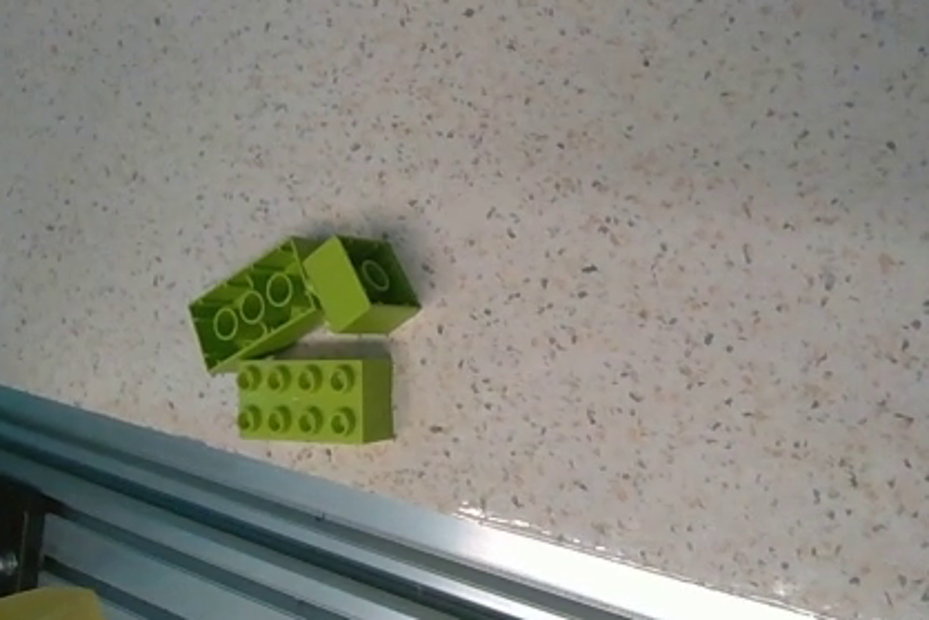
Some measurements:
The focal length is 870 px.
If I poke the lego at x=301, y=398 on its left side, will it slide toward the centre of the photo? yes
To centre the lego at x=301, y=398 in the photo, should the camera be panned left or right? left
